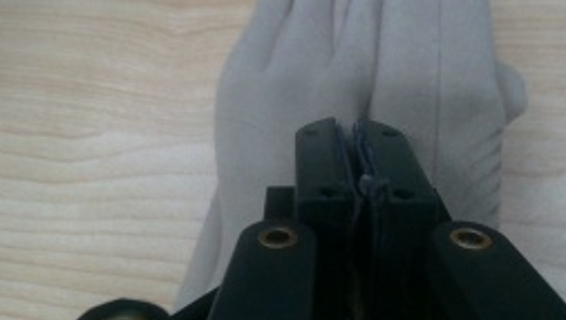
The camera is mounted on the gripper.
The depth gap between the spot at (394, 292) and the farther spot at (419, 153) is 3.7 cm.
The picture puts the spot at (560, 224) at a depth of 13.3 cm.
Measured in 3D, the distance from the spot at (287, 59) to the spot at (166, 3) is 8.7 cm.
